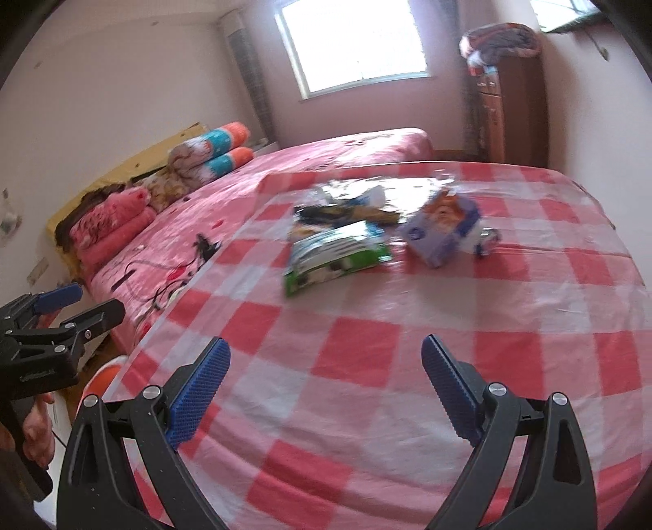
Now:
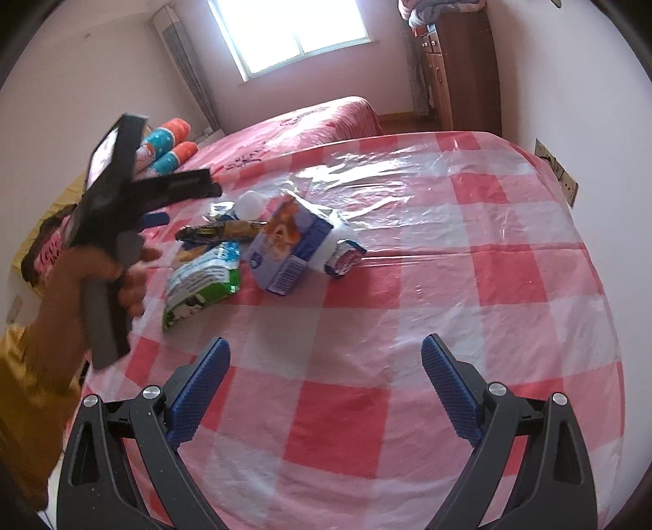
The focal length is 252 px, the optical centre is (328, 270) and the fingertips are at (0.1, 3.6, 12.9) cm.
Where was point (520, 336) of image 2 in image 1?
[605, 304]
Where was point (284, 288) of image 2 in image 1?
[442, 260]
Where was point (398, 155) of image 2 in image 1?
[494, 180]
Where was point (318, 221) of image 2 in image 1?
[477, 208]
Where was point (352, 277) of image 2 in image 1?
[491, 258]
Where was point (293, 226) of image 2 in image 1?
[458, 208]
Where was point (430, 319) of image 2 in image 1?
[551, 289]
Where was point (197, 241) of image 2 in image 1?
[319, 219]
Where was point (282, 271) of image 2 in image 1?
[446, 243]
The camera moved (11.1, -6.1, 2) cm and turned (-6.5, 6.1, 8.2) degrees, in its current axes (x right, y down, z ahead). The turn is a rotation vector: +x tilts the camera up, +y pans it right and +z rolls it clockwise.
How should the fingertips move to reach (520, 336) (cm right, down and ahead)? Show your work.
Match in image 1: (605, 304)
Lens distortion: too large to triangulate
Depth ≈ 12.1 cm
Right of the camera ≈ 12.2 cm
Down from the camera ≈ 4.2 cm
Offset = (right, down, depth) - fingertips = (12.2, 4.2, 12.1) - (0.1, 3.6, 12.9) = (12.1, 0.6, -0.8) cm
If I closed now, would that point be between the fingertips? no
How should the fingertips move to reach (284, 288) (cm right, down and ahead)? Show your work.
Match in image 1: (442, 260)
Lens distortion: too large to triangulate
Depth ≈ 19.9 cm
Right of the camera = (x - centre x) * depth / focal length = (284 - 328) * 19.9 / 252 = -3.5 cm
Down from the camera = (y - centre y) * depth / focal length = (288 - 270) * 19.9 / 252 = 1.4 cm
Offset = (right, down, depth) - fingertips = (-3.5, 1.4, 19.9) - (0.1, 3.6, 12.9) = (-3.6, -2.2, 7.0) cm
If I closed now, would that point be between the fingertips? no
